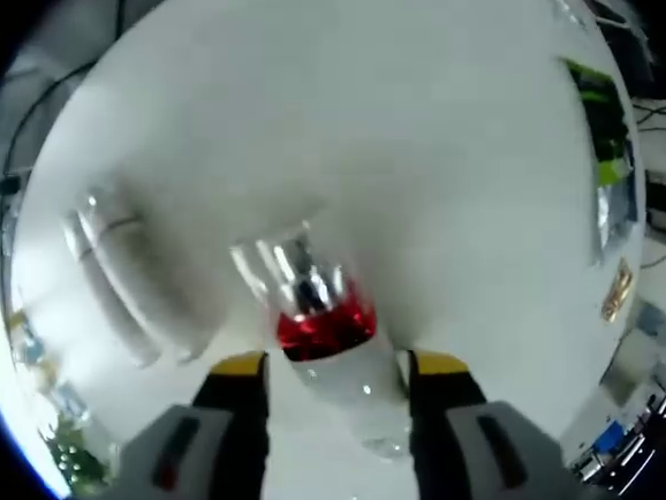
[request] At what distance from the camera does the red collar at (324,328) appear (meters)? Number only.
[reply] 0.081
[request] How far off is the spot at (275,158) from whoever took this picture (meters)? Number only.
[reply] 0.097
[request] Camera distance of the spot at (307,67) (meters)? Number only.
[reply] 0.084
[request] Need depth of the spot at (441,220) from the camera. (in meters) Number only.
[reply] 0.101
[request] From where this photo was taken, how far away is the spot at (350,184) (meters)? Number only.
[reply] 0.099
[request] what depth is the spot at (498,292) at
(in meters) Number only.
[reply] 0.110
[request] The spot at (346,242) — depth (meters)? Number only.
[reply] 0.105
